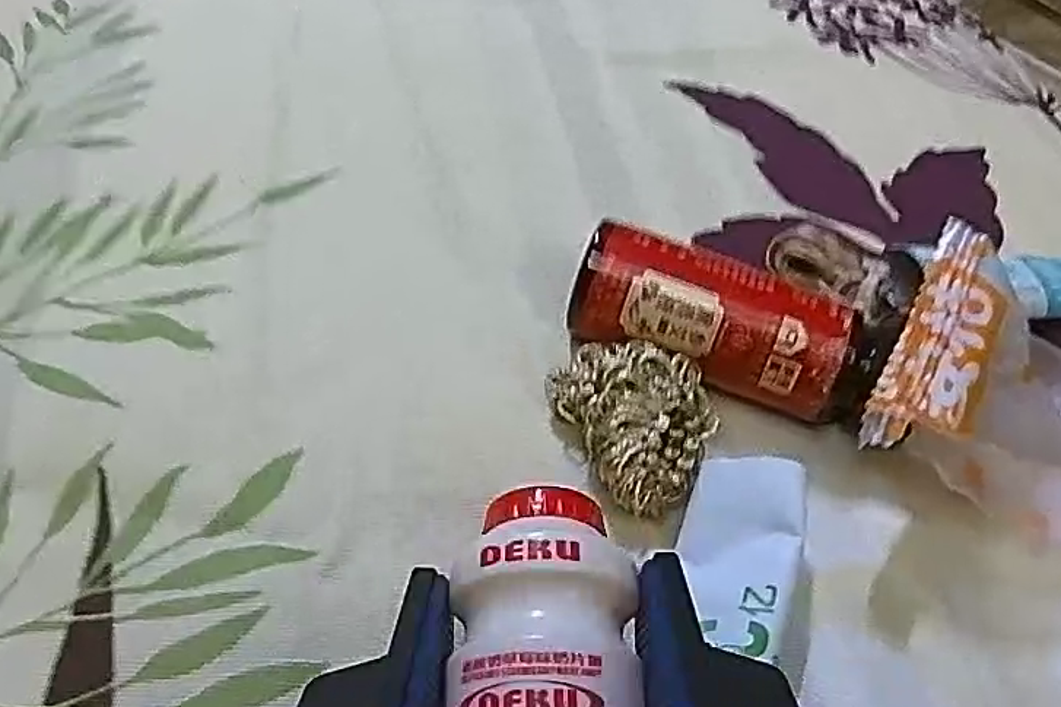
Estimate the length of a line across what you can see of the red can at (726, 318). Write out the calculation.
True span ≈ 2.2 cm
Edges: (704, 379), (746, 265)
Span in pixels = √((746 - 704)² + (379 - 265)²) = 121 px
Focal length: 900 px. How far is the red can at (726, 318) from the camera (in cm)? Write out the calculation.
Depth = focal length × true span / span in pixels = 900 × 2.2 / 121 = 16.4 cm
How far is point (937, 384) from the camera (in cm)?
14.5
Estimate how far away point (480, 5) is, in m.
0.26
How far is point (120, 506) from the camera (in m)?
0.14
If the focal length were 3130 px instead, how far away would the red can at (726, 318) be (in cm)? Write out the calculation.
Depth = focal length × true span / span in pixels = 3130 × 2.2 / 121 = 56.9 cm
